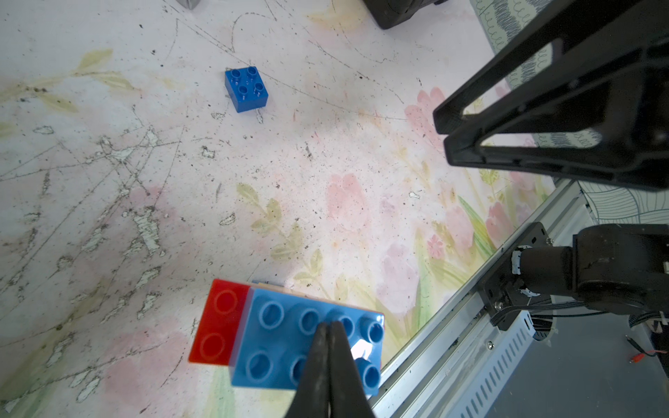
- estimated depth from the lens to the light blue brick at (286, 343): 0.092 m.
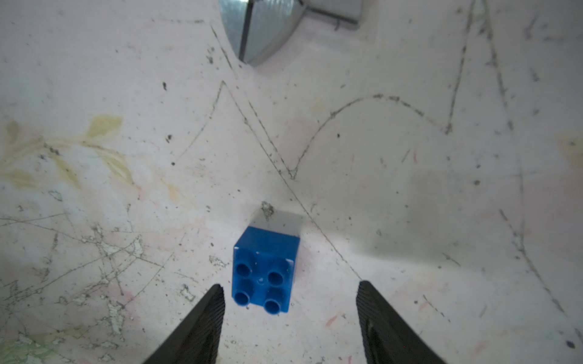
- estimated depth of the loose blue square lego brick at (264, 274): 0.100 m.
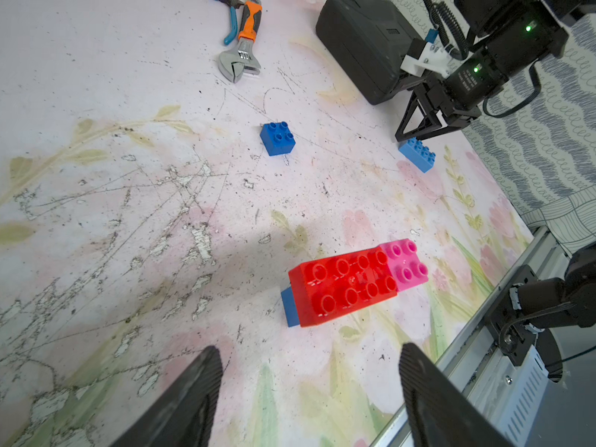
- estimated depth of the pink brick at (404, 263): 0.172 m.
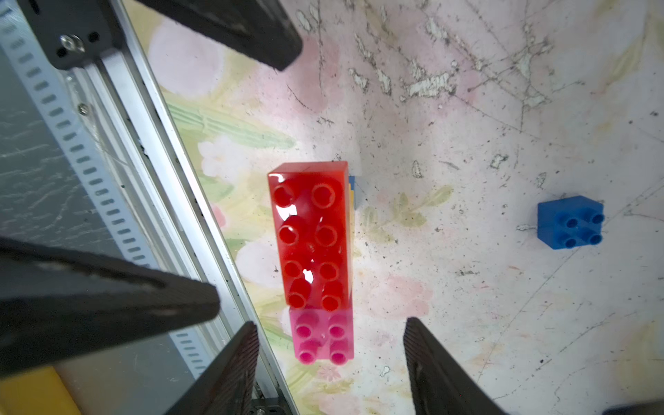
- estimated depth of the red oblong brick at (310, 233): 0.099 m.
